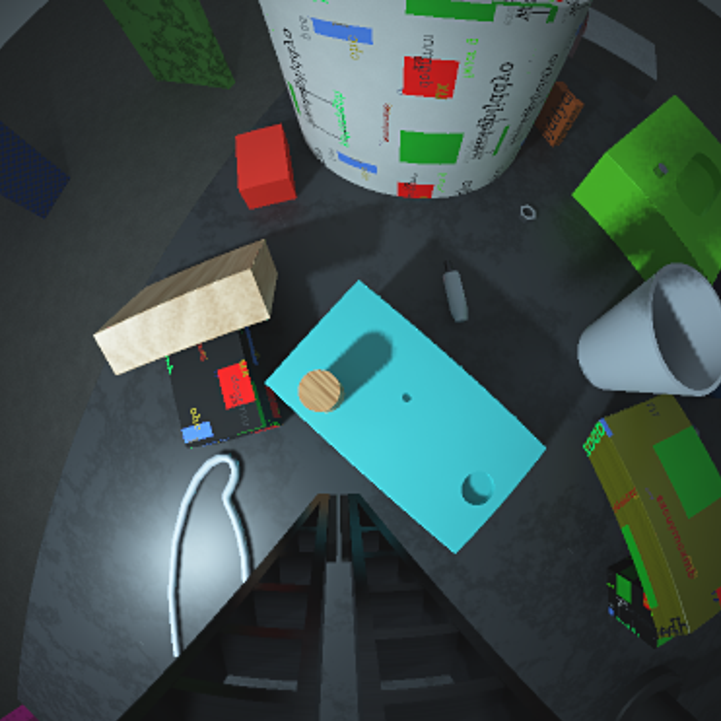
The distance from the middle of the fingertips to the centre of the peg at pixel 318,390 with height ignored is 4.2 centimetres.
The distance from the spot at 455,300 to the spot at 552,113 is 20.6 centimetres.
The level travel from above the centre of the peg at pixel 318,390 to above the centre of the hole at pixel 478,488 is 9.7 centimetres.
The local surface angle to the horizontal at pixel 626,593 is 90 deg.
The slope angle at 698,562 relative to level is 33 deg.
